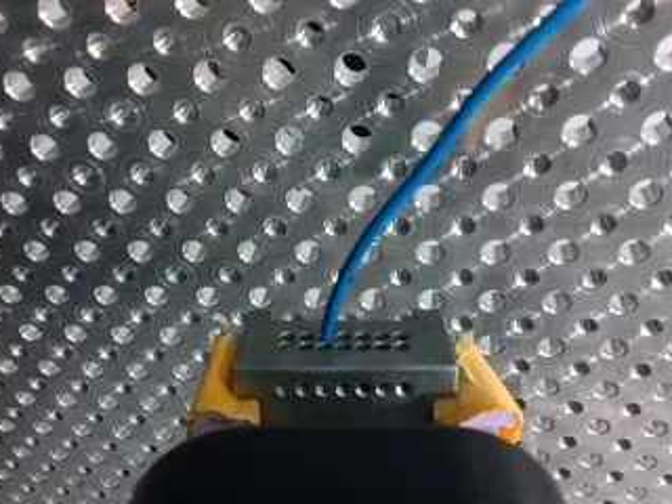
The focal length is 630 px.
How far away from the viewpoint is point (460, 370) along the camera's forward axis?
4.78 inches

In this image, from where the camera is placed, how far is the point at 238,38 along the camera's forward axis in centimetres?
17.3

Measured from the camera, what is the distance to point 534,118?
0.17 metres

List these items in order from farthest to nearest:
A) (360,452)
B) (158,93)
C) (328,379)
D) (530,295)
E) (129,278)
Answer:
(129,278) → (530,295) → (158,93) → (328,379) → (360,452)

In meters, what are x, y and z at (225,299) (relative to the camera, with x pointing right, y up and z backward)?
(-0.040, -0.017, -0.229)

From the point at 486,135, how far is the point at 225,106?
7.5cm

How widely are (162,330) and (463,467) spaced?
0.19m

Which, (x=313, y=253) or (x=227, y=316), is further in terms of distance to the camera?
(x=227, y=316)

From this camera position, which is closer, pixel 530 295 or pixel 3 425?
pixel 530 295

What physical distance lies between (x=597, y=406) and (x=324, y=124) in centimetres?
14.5

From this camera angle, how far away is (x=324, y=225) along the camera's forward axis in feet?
0.67

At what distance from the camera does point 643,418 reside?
0.761ft

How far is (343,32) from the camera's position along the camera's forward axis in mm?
167

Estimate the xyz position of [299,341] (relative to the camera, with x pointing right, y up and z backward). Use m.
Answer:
(-0.007, -0.018, -0.124)

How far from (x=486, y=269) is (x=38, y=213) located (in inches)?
6.00

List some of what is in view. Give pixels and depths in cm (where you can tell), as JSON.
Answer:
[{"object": "blue cable", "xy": [404, 196]}, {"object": "perforated table", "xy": [43, 261], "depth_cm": 23.0}]

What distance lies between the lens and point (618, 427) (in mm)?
237

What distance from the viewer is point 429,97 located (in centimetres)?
17.4
